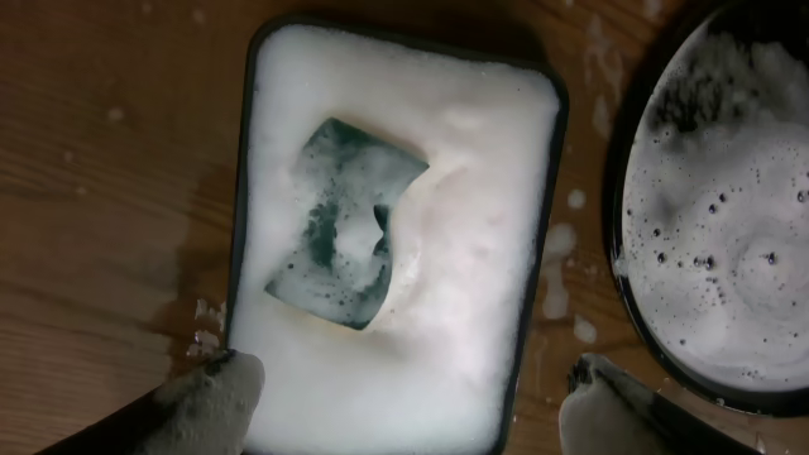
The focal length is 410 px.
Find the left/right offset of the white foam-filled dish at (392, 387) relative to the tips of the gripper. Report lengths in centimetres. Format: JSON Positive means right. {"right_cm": -1.0}
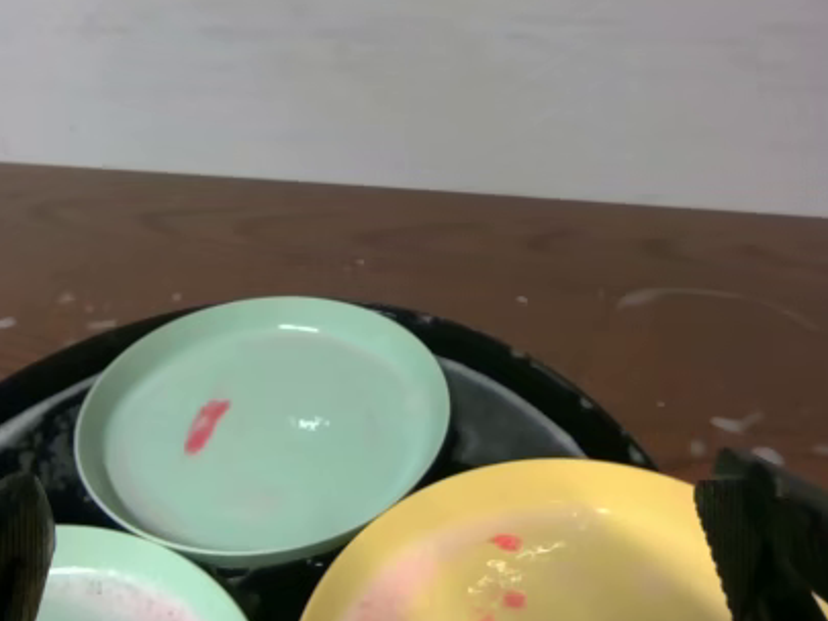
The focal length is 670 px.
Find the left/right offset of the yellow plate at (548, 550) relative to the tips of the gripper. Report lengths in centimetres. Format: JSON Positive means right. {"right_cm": 7.8}
